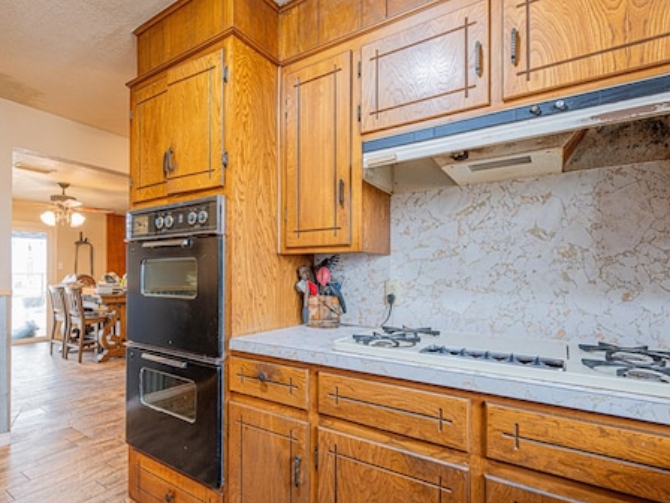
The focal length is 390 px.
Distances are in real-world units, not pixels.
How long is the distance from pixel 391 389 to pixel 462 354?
255mm

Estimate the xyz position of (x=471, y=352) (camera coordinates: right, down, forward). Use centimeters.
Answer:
(42, 33, 131)

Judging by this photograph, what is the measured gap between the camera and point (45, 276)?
21.1 ft

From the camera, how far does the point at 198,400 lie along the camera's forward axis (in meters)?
1.58

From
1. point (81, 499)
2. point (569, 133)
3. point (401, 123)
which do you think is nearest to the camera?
point (569, 133)

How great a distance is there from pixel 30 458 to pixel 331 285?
232 cm

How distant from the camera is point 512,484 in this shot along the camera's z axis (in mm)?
1075

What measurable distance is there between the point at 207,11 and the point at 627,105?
160 cm

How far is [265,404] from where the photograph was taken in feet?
4.79

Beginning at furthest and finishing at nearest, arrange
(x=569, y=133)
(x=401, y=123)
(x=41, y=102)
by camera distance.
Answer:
(x=41, y=102), (x=401, y=123), (x=569, y=133)

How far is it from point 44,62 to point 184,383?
2136 mm

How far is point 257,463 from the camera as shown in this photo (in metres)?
1.45

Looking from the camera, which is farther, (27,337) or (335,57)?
(27,337)

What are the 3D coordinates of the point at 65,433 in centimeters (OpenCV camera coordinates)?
(-206, 139, 266)

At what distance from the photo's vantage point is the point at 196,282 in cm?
163

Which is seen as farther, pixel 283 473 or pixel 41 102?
pixel 41 102

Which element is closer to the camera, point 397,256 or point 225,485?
point 225,485

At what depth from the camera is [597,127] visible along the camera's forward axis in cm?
140

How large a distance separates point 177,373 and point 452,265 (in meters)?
1.32

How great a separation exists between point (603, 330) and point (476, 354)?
60 cm

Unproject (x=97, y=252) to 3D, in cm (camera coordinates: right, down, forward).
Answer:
(-482, 2, 736)

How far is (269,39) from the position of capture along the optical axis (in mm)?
1860

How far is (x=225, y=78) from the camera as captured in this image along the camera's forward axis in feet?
5.41
